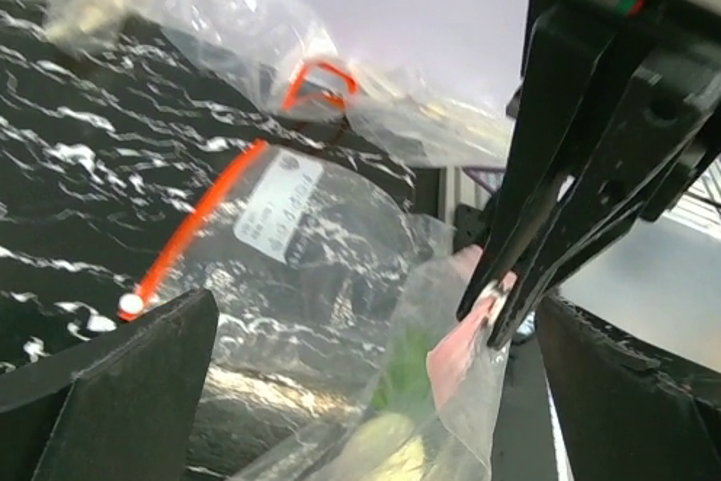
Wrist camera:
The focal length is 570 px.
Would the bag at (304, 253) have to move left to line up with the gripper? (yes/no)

No

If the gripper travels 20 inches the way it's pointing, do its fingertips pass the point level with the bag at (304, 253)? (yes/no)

Yes

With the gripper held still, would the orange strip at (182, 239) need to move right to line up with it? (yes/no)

Yes

